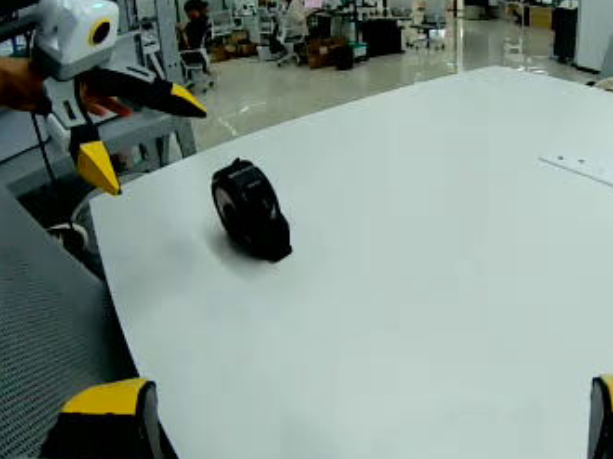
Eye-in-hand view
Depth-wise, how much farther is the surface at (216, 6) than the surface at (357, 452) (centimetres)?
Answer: It's 527.3 cm deeper.
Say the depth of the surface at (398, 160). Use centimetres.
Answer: It's 55.3 cm away.
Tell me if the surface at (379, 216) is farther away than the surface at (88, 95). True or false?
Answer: True.
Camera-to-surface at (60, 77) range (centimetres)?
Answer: 28.2 cm, roughly.
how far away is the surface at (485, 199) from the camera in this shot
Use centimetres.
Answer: Maybe 43.3 cm.
